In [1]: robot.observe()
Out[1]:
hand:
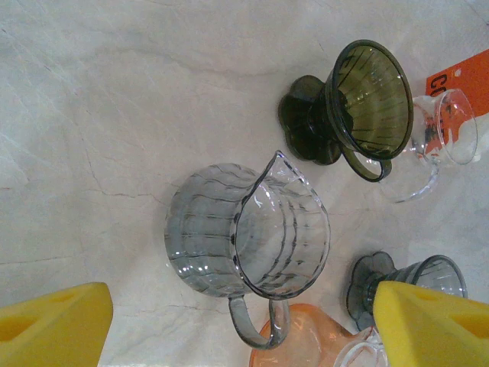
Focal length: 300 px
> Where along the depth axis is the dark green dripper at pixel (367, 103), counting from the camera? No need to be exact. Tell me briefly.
Estimated at 30 centimetres.
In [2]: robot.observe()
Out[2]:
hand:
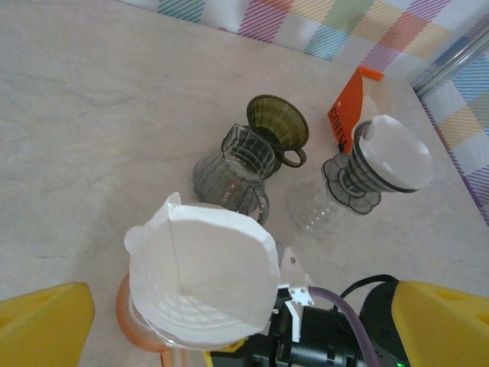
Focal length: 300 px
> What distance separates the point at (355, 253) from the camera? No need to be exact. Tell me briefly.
The camera is 50 centimetres from the point at (355, 253).
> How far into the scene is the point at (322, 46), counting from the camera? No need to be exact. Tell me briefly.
That's 73 centimetres.
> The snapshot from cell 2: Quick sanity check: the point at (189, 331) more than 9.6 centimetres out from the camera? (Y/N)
Y
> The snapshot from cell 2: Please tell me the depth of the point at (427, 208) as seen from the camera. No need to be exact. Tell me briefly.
About 63 centimetres.
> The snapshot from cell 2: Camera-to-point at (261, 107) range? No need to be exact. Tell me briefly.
It's about 48 centimetres away.
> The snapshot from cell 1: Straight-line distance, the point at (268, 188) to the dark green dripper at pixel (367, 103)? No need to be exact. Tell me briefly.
roughly 14 centimetres
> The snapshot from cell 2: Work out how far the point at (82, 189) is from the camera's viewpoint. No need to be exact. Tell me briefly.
That's 37 centimetres.
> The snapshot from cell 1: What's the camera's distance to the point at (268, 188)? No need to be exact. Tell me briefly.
Approximately 26 centimetres.
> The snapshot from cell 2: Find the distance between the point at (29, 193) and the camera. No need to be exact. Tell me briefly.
The camera is 35 centimetres from the point at (29, 193).
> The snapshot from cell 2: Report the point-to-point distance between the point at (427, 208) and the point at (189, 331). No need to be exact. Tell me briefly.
Around 62 centimetres.
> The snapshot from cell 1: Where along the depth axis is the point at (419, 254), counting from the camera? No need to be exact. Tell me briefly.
The point at (419, 254) sits about 41 centimetres away.
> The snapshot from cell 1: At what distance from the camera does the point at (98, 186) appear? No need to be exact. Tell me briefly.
The depth is 22 centimetres.
